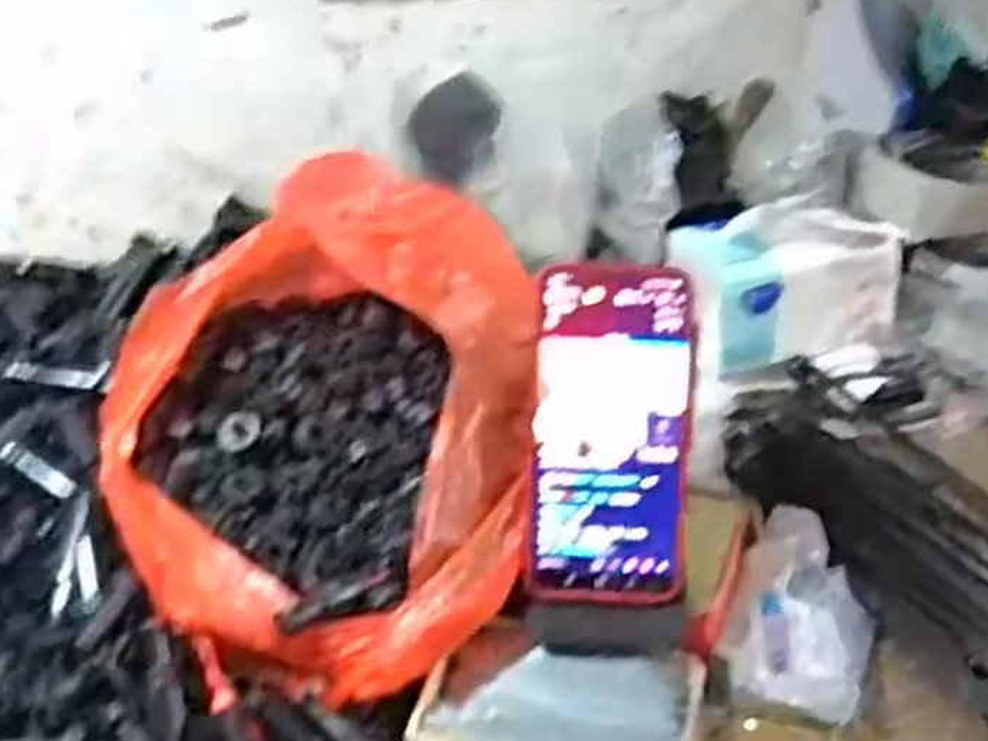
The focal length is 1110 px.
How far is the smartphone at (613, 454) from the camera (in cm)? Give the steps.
Opposite edges: (621, 264), (604, 604)
Physical size parallel to the image plane: about 16.7 cm
Size in the image = sqrt((621 - 604)^2 + (604 - 264)^2) = 340 px
Depth = focal length * physical size / size in the image = 1110 * 16.7 / 340 = 54.5 cm
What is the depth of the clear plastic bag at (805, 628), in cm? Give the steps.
Opposite edges: (797, 507), (797, 716)
Physical size parallel to the image plane: about 11.2 cm
Size in the image = 716 - 507 = 209 px
Depth = focal length * physical size / size in the image = 1110 * 11.2 / 209 = 59.5 cm
